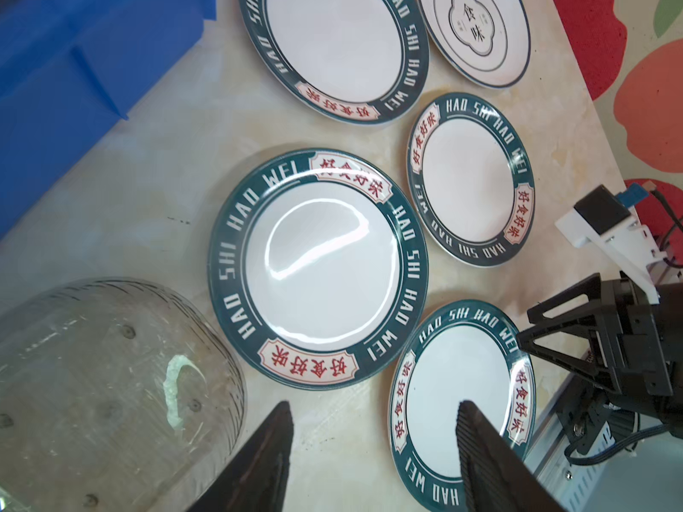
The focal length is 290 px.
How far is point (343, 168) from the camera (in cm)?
25.0
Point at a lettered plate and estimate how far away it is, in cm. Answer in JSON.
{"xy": [318, 257], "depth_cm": 24.1}
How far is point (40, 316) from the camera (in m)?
0.169
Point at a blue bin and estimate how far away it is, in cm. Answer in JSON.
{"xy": [73, 73], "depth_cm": 13.5}
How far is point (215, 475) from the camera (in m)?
0.197
